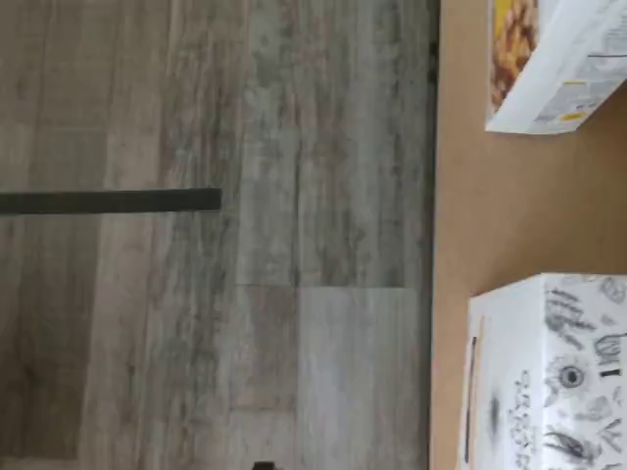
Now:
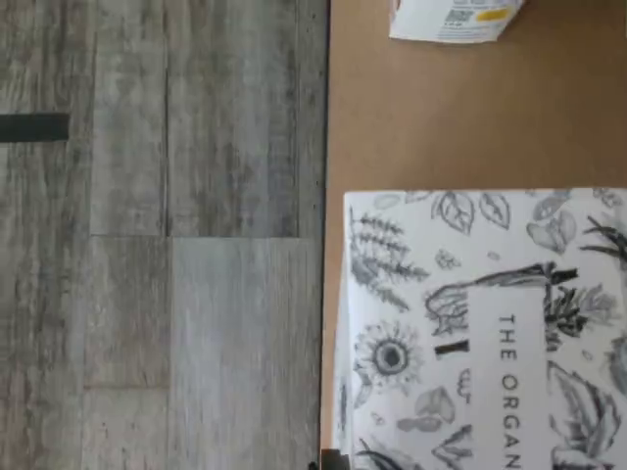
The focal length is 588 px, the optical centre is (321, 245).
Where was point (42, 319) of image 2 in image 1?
[197, 352]
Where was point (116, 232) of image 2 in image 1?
[256, 282]
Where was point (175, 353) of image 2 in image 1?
[302, 383]
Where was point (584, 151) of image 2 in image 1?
out of view
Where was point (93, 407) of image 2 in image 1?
[236, 426]
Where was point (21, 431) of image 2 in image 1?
[178, 443]
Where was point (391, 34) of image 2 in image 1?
[487, 128]
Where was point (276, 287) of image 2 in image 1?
[385, 329]
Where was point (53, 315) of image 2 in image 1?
[206, 349]
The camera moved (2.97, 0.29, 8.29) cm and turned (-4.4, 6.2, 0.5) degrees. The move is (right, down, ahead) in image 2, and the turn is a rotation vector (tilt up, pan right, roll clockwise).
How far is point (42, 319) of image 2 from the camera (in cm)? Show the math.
Match in image 1: (197, 352)
Lens distortion: small
Without the rotation = (197, 352) rotated by (4.4, -6.2, -0.5) degrees = (131, 310)
Disparity in x = 131 − 42 = 89 px
Pixels from centre = 131 − 321 = -190 px
Depth = (focal length × move right − pixels from centre × move ahead) / disparity = (588 × 2.97 − (-190) × 8.29) / 89 = (1746.36 − (-1575.1)) / 89 = 3321.46 / 89 = 37.3 cm
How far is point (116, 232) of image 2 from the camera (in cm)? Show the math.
Match in image 1: (256, 282)
Lens distortion: small
Without the rotation = (256, 282) rotated by (4.4, -6.2, -0.5) degrees = (191, 238)
Disparity in x = 191 − 116 = 75 px
Pixels from centre = 191 − 321 = -130 px
Depth = (focal length × move right − pixels from centre × move ahead) / disparity = (588 × 2.97 − (-130) × 8.29) / 75 = (1746.36 − (-1077.7)) / 75 = 2824.06 / 75 = 37.7 cm
